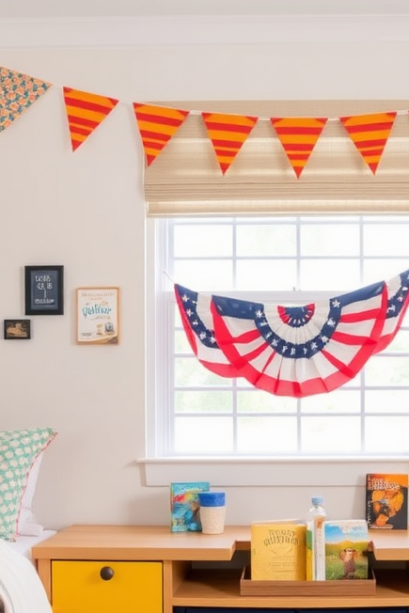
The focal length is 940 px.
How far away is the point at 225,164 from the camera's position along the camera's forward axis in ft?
11.4

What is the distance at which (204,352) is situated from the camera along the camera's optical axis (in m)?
3.42

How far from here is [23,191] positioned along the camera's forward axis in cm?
357

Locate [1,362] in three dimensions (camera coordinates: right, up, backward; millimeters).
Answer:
(-735, -212, -3516)

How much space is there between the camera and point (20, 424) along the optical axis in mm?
3487

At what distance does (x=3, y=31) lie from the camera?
360cm

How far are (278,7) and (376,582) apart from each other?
6.56ft

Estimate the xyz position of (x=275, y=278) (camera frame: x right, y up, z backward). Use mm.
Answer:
(269, 99, -3536)

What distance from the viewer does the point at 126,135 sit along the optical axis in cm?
355

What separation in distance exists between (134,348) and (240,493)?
2.14 ft

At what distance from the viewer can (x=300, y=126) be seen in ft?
11.3

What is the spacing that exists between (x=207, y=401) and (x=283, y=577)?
0.82 m

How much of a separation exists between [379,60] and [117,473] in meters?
1.76

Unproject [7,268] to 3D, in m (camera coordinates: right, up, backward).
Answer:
(-0.71, 0.13, -3.55)

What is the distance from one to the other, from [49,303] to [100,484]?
681 mm

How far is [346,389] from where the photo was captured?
137 inches

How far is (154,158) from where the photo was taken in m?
3.51

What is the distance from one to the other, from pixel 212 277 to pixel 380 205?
0.67 meters
